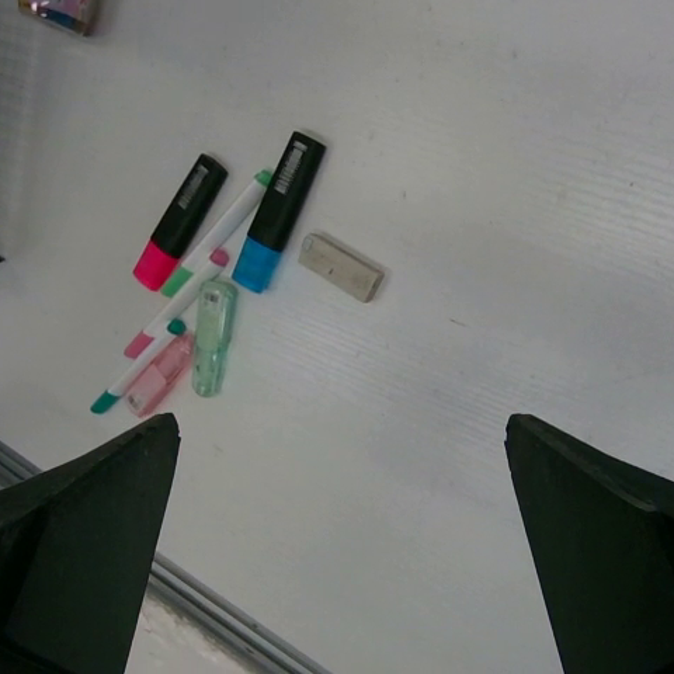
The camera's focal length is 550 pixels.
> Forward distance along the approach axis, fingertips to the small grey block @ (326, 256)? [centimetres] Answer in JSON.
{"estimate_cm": 18.6}
